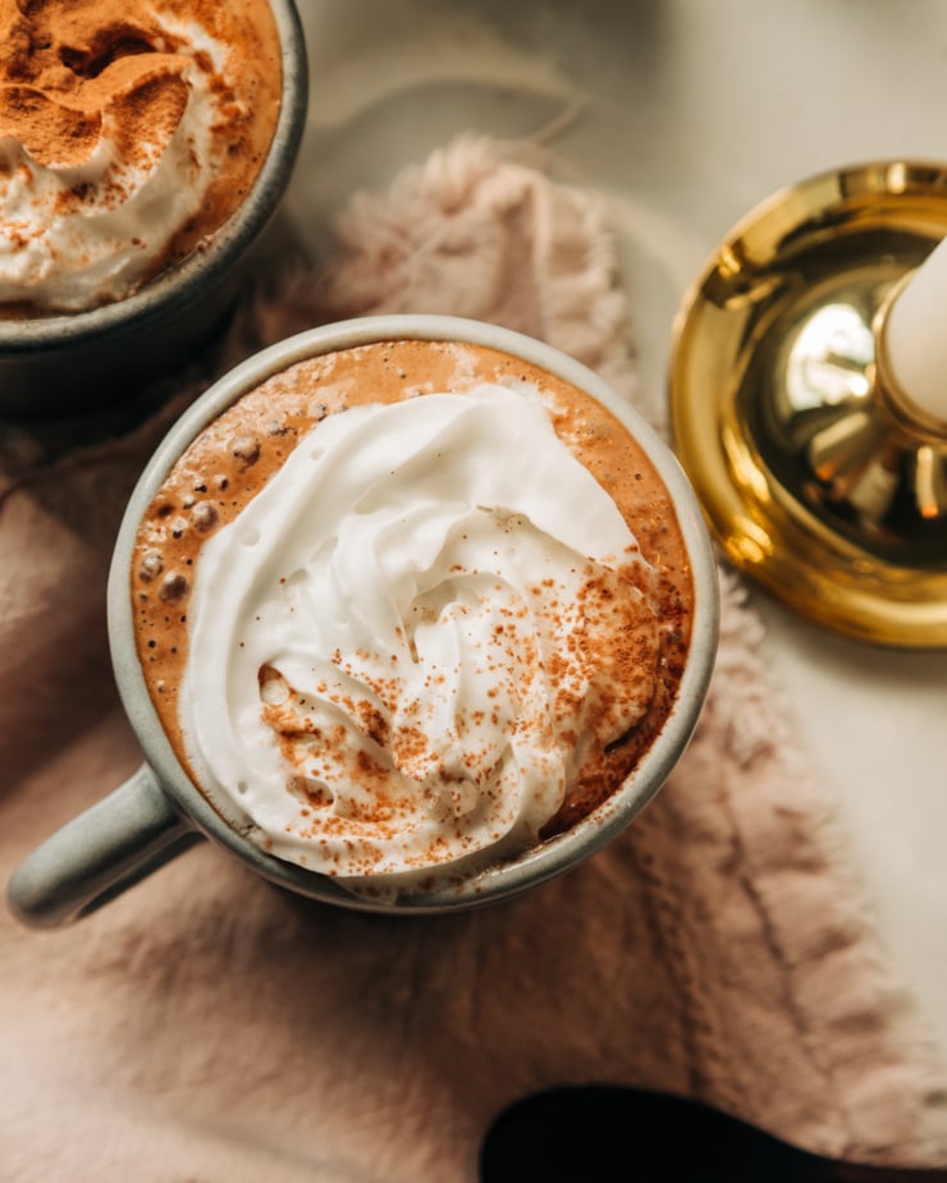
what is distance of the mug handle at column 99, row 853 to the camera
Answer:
Approx. 28.6 centimeters
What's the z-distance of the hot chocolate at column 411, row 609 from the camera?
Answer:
Approx. 27.7 centimeters
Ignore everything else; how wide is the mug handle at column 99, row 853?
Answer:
Approx. 1.3 centimeters
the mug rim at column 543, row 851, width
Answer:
Approx. 9.0 centimeters
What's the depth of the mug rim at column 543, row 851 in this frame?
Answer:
Approx. 27.6 centimeters
